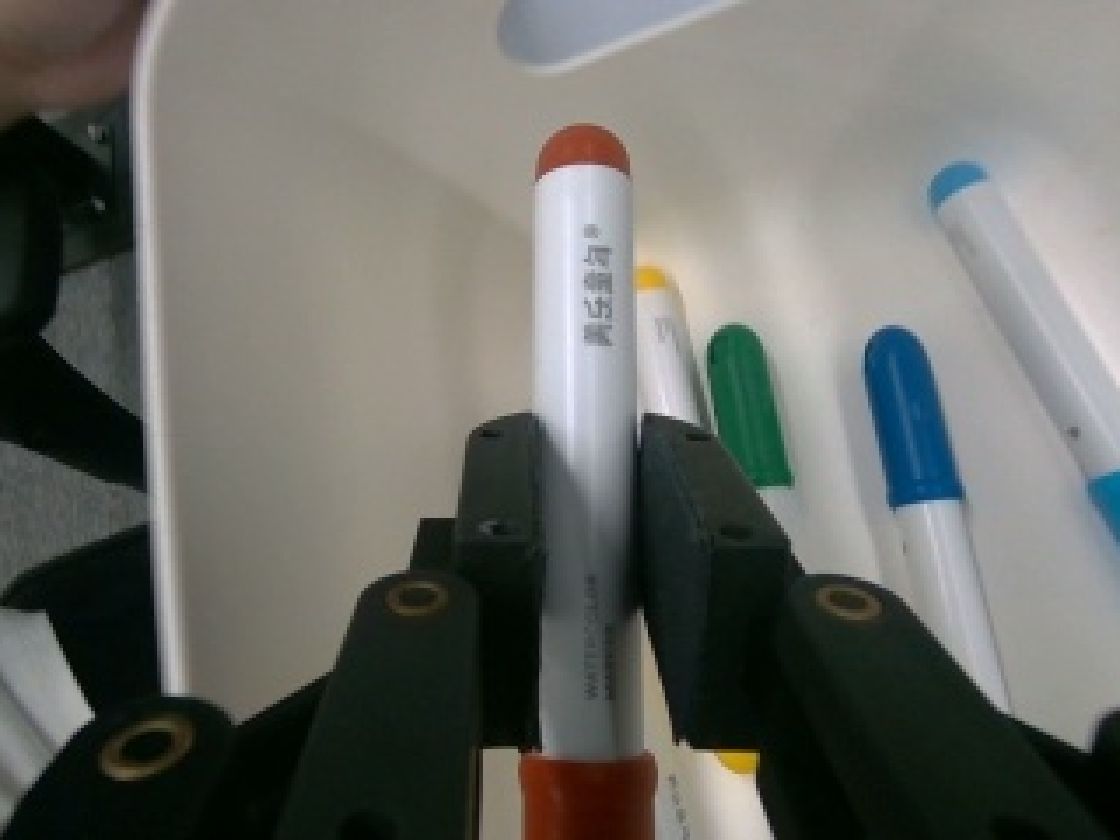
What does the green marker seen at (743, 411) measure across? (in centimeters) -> It measures about 1.6 cm.
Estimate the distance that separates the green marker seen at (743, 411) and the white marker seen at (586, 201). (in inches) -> Straight line: 4.4 in.
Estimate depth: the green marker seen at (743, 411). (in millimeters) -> 203 mm.
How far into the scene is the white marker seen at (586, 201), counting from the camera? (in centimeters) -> It's about 10.8 cm away.
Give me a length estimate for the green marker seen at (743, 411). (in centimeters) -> 4.4 cm or so.
